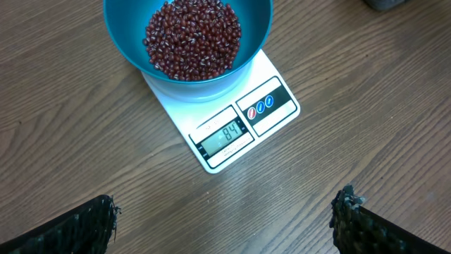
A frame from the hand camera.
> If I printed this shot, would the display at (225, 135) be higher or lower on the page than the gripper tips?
In the shot, the display at (225, 135) appears higher than the gripper tips.
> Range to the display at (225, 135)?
The camera is 294 mm from the display at (225, 135).
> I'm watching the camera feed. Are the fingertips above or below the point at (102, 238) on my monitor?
In the image, the fingertips are above the point at (102, 238).
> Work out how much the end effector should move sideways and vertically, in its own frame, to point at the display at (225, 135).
The alignment correction needed for the display at (225, 135) in the end effector's frame is 1 mm left and 67 mm down.
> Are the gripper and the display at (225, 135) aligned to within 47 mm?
No.
